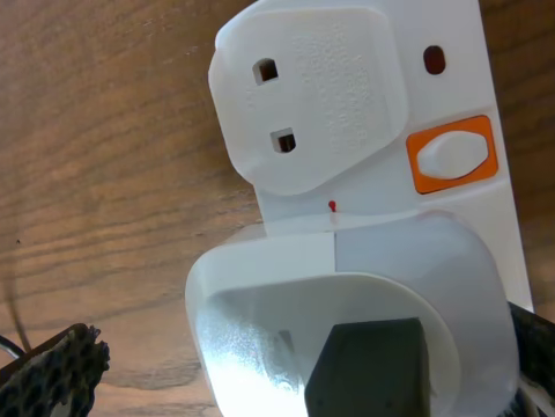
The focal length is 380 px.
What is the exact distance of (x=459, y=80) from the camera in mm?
91

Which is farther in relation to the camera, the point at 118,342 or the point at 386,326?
the point at 118,342

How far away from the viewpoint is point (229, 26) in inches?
3.92

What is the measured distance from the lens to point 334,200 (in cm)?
10.1

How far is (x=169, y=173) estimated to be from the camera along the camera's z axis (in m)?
0.143

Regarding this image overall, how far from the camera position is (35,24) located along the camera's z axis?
0.477 feet

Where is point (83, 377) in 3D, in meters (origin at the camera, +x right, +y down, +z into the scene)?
(-0.044, 0.038, 0.084)

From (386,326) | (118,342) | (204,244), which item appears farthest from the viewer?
(118,342)

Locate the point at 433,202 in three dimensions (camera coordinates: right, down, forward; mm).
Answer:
(39, -2, 96)

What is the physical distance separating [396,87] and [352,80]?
11mm

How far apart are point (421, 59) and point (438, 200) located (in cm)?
3.5

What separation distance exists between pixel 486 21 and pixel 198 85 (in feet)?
0.301

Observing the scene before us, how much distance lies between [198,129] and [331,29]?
6.3 cm

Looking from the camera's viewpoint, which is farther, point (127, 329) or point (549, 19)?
point (127, 329)

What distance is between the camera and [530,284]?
117 mm

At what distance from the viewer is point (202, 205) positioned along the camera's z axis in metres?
0.143

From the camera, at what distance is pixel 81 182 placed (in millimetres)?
156

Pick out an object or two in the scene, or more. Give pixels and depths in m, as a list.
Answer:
- orange switch (450, 156): 0.093 m
- white strip (459, 87): 0.091 m
- black adapter (367, 365): 0.056 m
